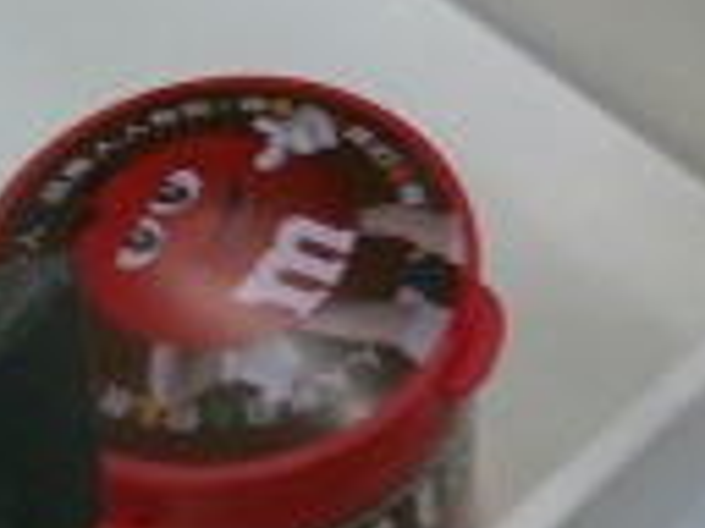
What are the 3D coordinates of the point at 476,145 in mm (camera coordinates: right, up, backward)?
(28, 26, -263)

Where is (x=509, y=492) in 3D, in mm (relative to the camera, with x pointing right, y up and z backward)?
(28, -40, -210)

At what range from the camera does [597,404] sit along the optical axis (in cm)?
22.0

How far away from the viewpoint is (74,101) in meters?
0.28

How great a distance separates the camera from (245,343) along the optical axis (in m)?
0.14

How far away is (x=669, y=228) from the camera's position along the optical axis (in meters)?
0.24

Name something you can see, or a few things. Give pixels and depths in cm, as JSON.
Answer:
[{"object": "jar", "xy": [261, 354], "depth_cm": 14.2}]

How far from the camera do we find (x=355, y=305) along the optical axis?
14.5cm

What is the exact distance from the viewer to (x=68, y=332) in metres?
0.09

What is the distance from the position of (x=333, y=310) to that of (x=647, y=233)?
0.12 meters

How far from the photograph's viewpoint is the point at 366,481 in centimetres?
14.3

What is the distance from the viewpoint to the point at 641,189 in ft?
0.83

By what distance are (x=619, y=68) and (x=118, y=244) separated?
14.7 centimetres
